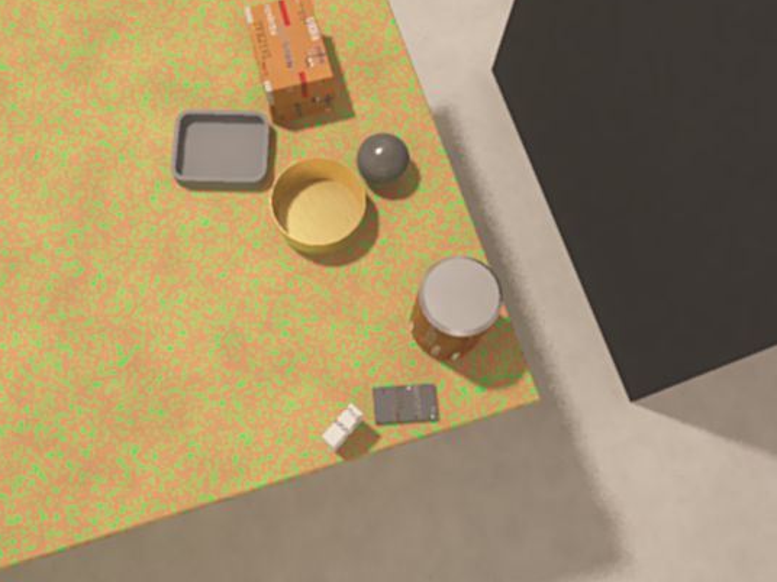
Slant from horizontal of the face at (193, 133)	0°
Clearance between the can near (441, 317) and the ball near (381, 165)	11.7 cm
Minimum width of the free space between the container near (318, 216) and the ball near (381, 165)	0.9 cm
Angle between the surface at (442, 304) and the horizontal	0°
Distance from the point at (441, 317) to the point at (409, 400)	11.9 cm
